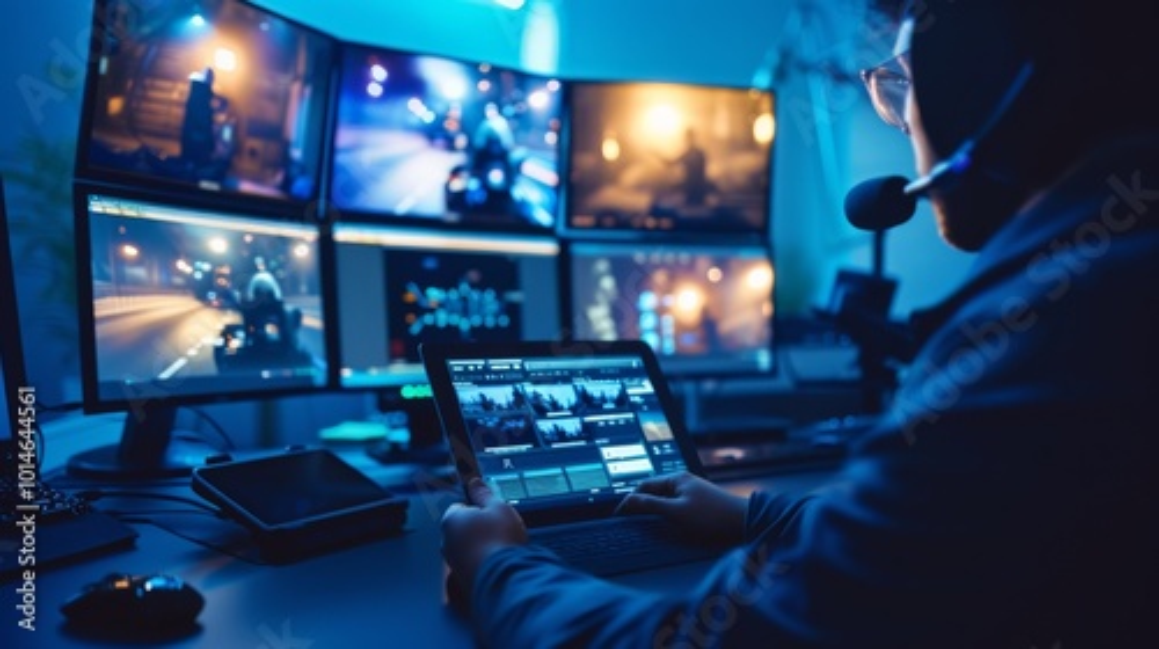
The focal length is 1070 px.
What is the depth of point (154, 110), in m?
1.548
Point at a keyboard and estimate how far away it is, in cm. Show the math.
Location: (620, 545)
Opposite edges: (529, 538), (719, 550)
Span in the image = sqrt((719 - 529)^2 + (550 - 538)^2) = 190 px
Physical span: about 21.6 cm
Depth = focal length * physical span / span in the image = 1070 * 21.6 / 190 = 121.6 cm
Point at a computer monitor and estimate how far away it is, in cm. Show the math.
Location: (188, 316)
Opposite edges: (70, 464), (307, 221)
Span in the image = sqrt((307 - 70)^2 + (464 - 221)^2) = 339 px
Physical span: about 48.8 cm
Depth = focal length * physical span / span in the image = 1070 * 48.8 / 339 = 154.0 cm
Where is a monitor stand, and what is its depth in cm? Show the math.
Location: (142, 450)
Opposite edges: (68, 464), (209, 446)
Span in the image = sqrt((209 - 68)^2 + (464 - 446)^2) = 142 px
Physical span: about 21.0 cm
Depth = focal length * physical span / span in the image = 1070 * 21.0 / 142 = 158.2 cm
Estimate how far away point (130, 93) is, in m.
1.514
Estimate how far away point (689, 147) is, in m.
2.153
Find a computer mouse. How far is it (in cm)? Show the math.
Location: (135, 608)
Opposite edges: (61, 610), (202, 606)
Span in the image = sqrt((202 - 61)^2 + (610 - 606)^2) = 141 px
Physical span: about 13.1 cm
Depth = focal length * physical span / span in the image = 1070 * 13.1 / 141 = 99.4 cm
